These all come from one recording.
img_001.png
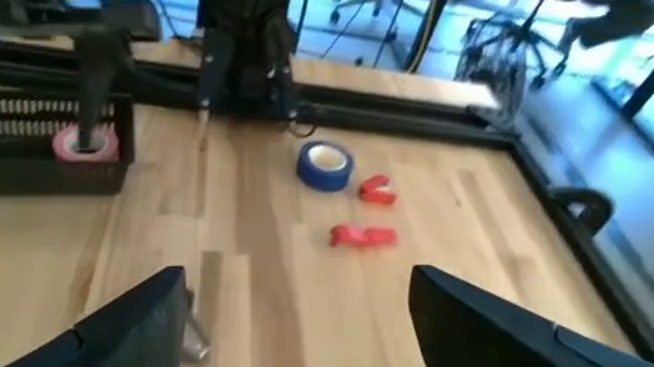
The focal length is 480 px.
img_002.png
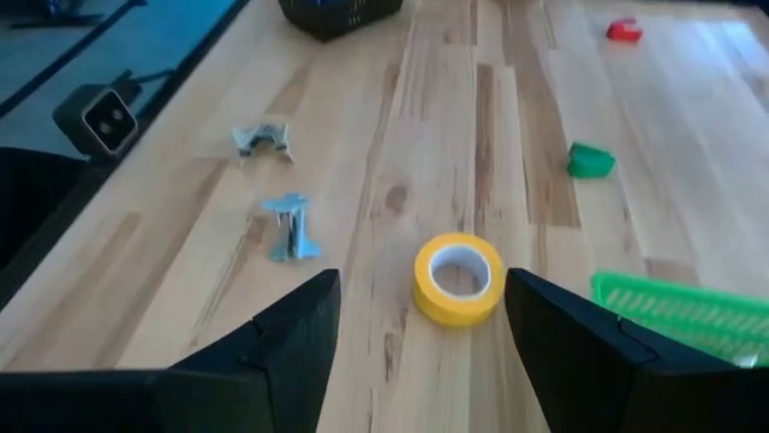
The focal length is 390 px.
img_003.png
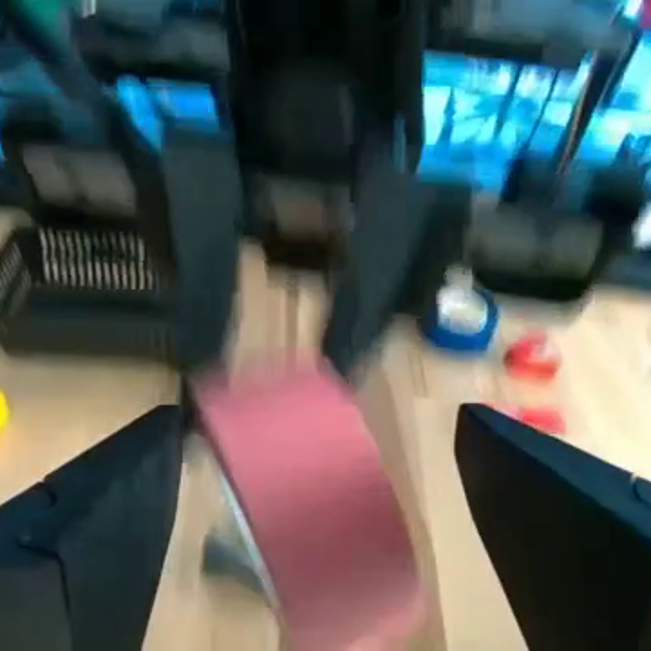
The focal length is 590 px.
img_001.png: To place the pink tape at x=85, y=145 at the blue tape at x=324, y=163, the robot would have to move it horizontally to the right in the image.
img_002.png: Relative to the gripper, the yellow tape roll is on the right.
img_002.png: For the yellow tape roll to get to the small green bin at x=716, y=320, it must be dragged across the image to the right.
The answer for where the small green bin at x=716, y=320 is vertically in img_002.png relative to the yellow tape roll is down.
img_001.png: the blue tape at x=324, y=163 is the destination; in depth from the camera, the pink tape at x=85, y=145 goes farther
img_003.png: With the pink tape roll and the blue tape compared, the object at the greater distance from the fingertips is the blue tape.
